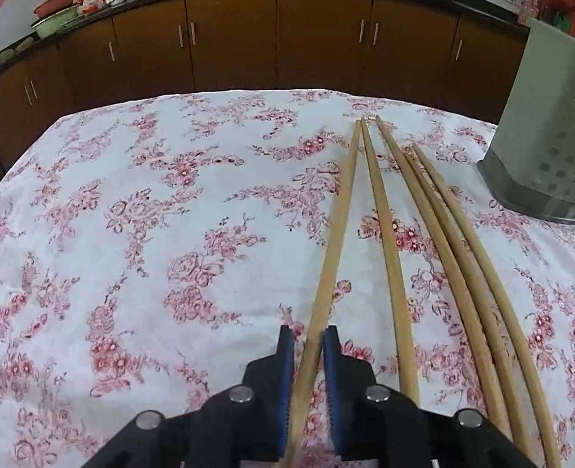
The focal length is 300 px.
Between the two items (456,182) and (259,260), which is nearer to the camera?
(259,260)

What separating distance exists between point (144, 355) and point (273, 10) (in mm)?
1297

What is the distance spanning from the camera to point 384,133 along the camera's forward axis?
243 mm

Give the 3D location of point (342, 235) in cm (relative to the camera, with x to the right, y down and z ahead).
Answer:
(3.1, 0.1, 16.7)

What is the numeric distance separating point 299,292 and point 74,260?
14.1cm

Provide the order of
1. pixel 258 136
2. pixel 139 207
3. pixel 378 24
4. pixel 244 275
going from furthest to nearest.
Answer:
pixel 378 24
pixel 258 136
pixel 139 207
pixel 244 275

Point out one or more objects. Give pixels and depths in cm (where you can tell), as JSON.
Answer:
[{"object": "floral tablecloth", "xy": [137, 236], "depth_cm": 16.8}, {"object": "perforated green plastic holder", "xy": [560, 137]}]

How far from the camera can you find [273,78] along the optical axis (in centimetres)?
123.4

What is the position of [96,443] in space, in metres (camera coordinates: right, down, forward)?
(-0.088, 0.088, 0.089)

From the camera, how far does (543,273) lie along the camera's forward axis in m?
0.149

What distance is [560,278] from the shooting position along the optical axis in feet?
0.477

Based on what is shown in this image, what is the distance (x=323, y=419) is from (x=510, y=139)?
228mm

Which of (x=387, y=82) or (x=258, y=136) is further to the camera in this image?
(x=387, y=82)

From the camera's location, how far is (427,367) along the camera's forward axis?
116mm

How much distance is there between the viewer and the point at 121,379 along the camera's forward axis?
0.111 meters

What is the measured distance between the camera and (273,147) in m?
0.226

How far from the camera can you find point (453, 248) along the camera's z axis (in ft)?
0.532

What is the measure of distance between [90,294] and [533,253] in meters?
0.284
